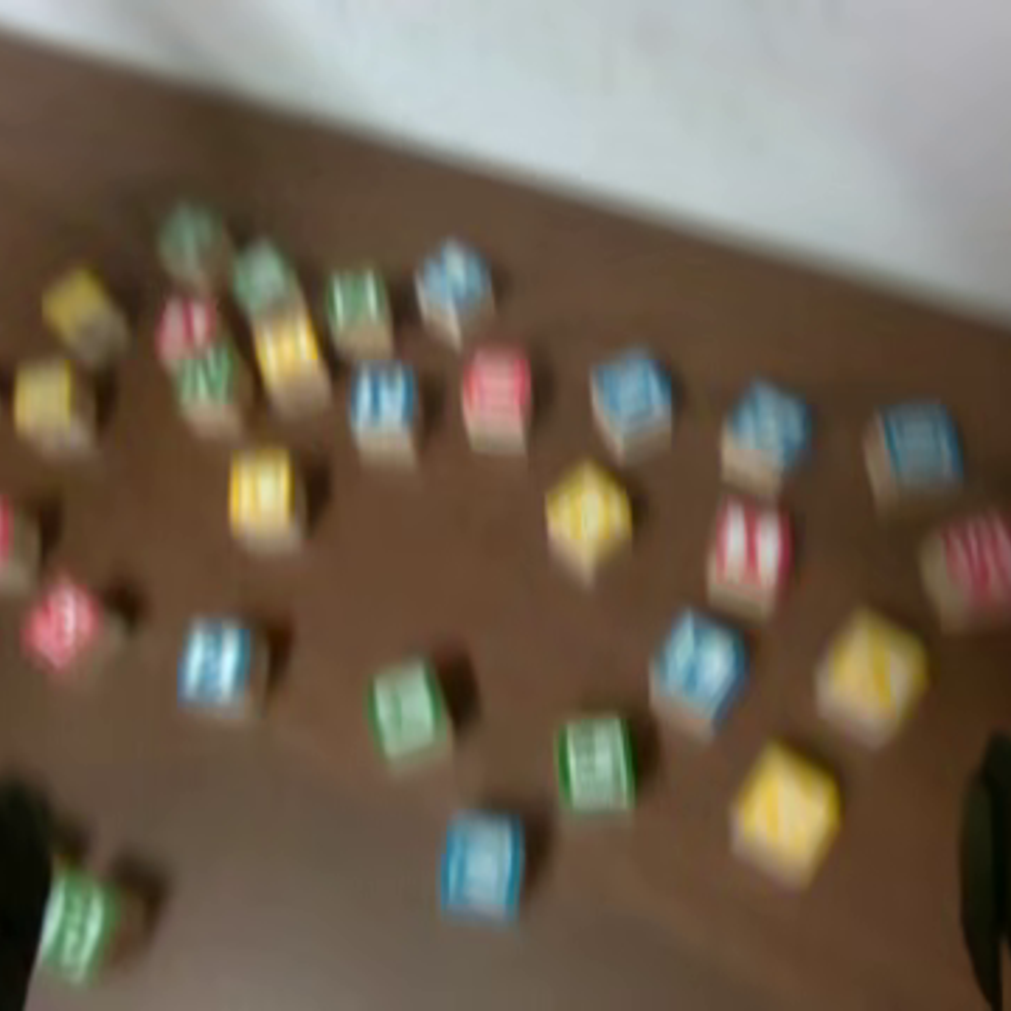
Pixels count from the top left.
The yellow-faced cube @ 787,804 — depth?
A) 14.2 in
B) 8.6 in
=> A
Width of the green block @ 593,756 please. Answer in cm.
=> 3.1 cm
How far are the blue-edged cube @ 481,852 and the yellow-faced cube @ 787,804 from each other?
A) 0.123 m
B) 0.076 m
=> A
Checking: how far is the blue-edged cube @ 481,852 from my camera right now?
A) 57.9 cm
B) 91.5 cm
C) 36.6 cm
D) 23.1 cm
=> C
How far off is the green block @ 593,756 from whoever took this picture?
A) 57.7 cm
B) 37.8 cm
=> B
